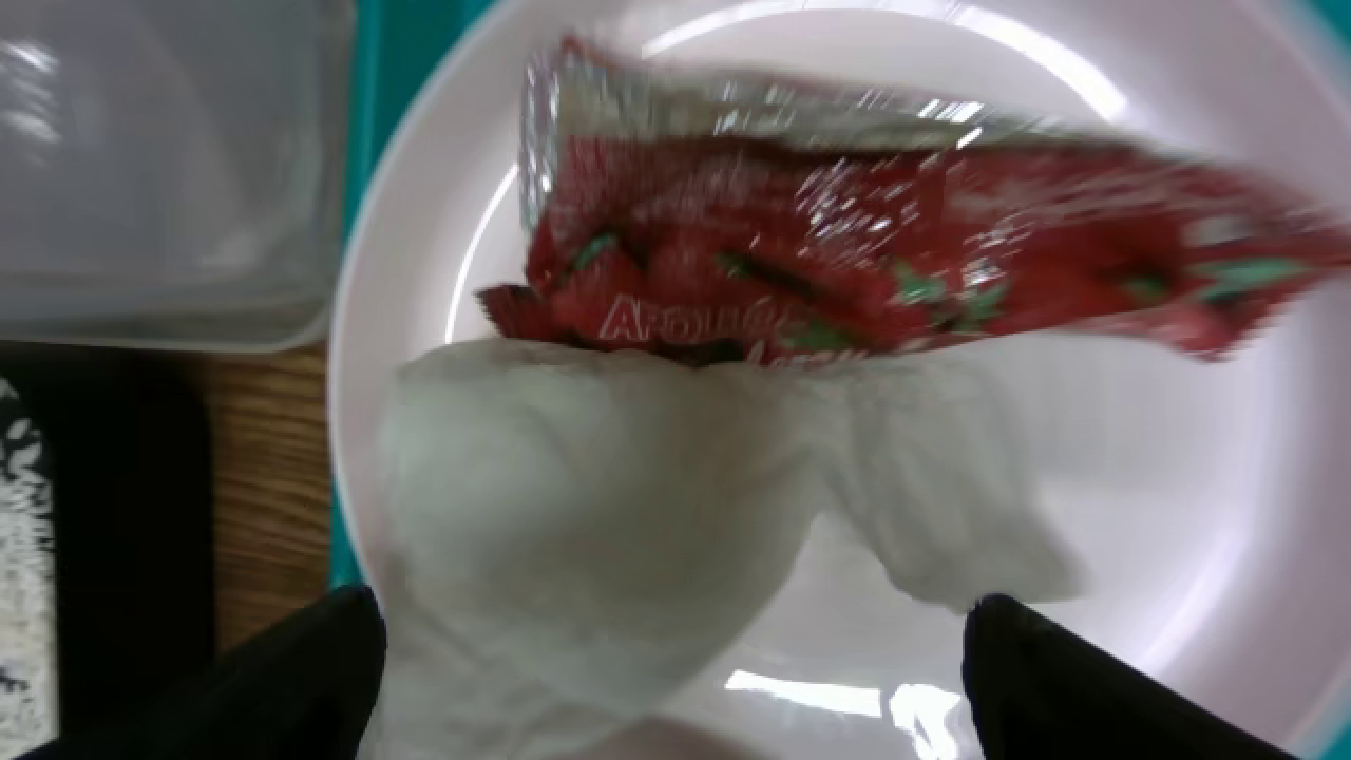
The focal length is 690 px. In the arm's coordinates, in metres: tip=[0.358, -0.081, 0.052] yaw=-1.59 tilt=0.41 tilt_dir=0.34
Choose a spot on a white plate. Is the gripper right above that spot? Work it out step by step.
White plate: pixel (1267, 526)
Where the gripper would land: (710, 520)
Error right in the image ≈ 0.102 m
Error up in the image ≈ 0.007 m
Image right, in the arm's axes = (cos(yaw), sin(yaw)) = (cos(-1.59), sin(-1.59)) = (-0.019, -1.000)
Image up, in the arm's axes = (-sin(yaw), cos(yaw)) = (1.000, -0.019)
Move = error right × image right + error up × image up = 0.102 × (-0.019, -1.000) + 0.007 × (1.000, -0.019) = (0.005, -0.102) m
Goal = tip + move = (0.358, -0.081) + (0.005, -0.102) = (0.363, -0.183) m
Length of the move = √(0.005² + (-0.102)²) = 0.102 m
Lined up (within 0.02 m)? 0.102 ≥ 0.02, so no
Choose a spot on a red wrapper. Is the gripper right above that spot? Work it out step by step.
Red wrapper: pixel (887, 233)
Where the gripper would land: (710, 520)
Error right in the image ≈ 0.030 m
Error up in the image ≈ 0.056 m
Image right, in the arm's axes = (cos(yaw), sin(yaw)) = (cos(-1.59), sin(-1.59)) = (-0.019, -1.000)
Image up, in the arm's axes = (-sin(yaw), cos(yaw)) = (1.000, -0.019)
Move = error right × image right + error up × image up = 0.030 × (-0.019, -1.000) + 0.056 × (1.000, -0.019) = (0.055, -0.031) m
Goal = tip + move = (0.358, -0.081) + (0.055, -0.031) = (0.413, -0.112) m
Length of the move = √(0.055² + (-0.031)²) = 0.063 m
Lined up (within 0.02 m)? 0.063 ≥ 0.02, so no
